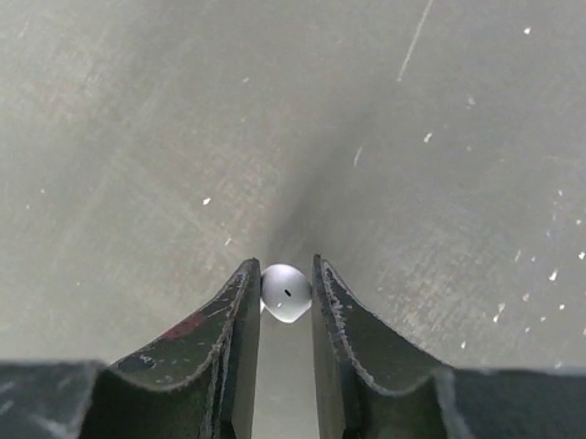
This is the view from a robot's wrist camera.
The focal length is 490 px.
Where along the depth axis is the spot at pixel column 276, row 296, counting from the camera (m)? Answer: 0.152
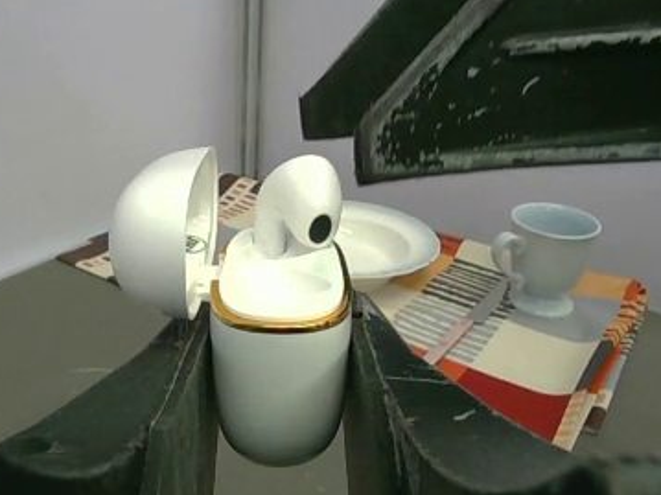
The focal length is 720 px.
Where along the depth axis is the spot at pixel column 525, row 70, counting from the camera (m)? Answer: 0.145
